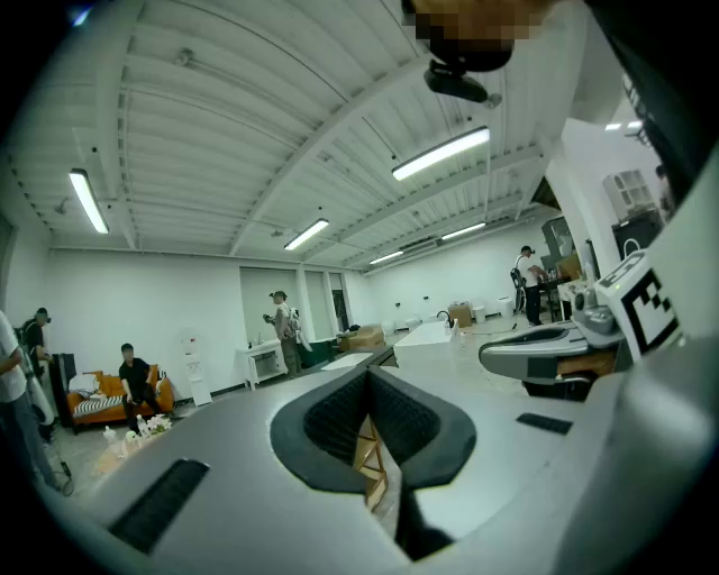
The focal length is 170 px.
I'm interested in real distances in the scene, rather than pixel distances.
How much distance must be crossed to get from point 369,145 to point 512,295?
5.214 metres

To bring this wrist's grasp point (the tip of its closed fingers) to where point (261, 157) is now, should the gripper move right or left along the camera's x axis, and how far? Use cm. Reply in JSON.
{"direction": "left", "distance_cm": 107.9}

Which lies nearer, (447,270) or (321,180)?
(321,180)

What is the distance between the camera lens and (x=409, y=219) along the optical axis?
3517mm

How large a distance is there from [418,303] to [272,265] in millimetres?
4342

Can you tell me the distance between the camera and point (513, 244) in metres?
3.900

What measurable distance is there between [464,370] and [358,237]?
3.357 metres

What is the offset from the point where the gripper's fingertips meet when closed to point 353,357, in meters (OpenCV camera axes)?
(-0.100, 0.584, 1.289)

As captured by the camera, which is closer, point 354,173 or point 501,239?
point 354,173

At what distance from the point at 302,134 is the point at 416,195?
1.968 meters

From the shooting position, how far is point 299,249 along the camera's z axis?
3.929 metres

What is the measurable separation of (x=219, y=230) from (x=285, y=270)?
77.10 inches

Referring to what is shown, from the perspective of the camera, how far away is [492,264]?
4.257 metres

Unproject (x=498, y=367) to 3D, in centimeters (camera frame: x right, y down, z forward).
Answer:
(13.0, 8.1, 13.0)

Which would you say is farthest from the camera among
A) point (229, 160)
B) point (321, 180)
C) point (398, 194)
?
point (398, 194)

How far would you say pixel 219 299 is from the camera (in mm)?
2660

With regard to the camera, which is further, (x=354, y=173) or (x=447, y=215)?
(x=447, y=215)

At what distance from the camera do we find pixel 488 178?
1.999 m

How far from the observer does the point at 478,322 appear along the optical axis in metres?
4.214

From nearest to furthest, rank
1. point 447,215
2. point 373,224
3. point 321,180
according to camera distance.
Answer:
point 321,180
point 373,224
point 447,215

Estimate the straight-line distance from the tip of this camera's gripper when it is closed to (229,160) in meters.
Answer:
2.227

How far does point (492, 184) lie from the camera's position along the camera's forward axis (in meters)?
2.442

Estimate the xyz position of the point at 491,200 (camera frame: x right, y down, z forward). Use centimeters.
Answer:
(279.3, -184.3, 298.5)

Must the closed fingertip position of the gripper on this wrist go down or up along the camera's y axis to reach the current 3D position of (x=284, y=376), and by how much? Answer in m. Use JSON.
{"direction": "down", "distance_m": 1.811}

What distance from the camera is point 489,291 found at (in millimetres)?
4334

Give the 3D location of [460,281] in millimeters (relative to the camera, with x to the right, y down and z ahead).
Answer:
(2896, -89, 4731)

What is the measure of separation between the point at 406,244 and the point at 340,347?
3264 mm
